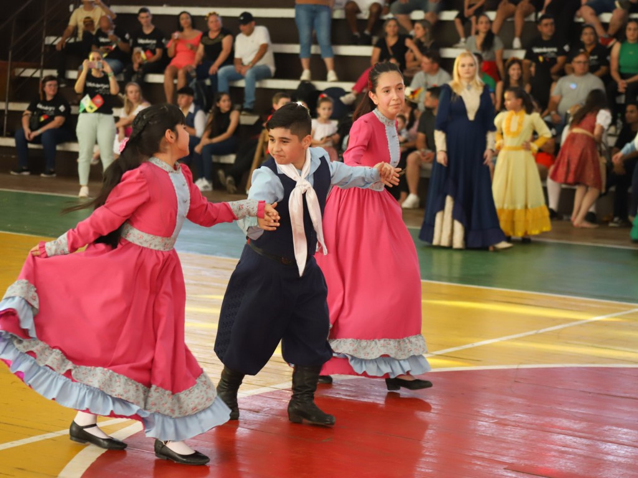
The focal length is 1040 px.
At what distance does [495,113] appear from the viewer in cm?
974

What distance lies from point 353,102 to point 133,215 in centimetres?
1029

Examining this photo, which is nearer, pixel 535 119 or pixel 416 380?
pixel 416 380

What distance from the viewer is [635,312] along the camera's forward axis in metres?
7.16

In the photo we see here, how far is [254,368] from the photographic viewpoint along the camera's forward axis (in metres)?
4.27

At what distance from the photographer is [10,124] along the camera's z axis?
17.3 m

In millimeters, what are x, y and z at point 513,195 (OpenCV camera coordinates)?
(2001, -445, 10653)

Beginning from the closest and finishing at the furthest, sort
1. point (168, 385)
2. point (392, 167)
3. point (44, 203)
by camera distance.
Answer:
point (168, 385)
point (392, 167)
point (44, 203)

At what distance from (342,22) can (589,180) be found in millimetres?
5485

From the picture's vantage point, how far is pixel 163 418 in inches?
145

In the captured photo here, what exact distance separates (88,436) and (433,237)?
21.5 feet

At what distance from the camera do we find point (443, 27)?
14734mm

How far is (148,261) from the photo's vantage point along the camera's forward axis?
12.4 feet

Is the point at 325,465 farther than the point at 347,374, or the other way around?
the point at 347,374

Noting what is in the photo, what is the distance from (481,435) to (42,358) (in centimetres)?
176

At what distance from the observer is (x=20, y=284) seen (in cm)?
371

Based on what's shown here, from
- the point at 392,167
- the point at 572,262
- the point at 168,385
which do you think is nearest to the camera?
the point at 168,385

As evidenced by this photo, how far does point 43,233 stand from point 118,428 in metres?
6.12

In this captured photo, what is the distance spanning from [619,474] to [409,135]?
378 inches

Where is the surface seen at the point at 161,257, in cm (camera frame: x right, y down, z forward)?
(-58, 7, 381)

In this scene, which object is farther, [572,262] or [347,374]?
[572,262]

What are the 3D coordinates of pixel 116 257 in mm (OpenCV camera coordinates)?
(-735, 69, 3773)

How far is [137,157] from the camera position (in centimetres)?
389
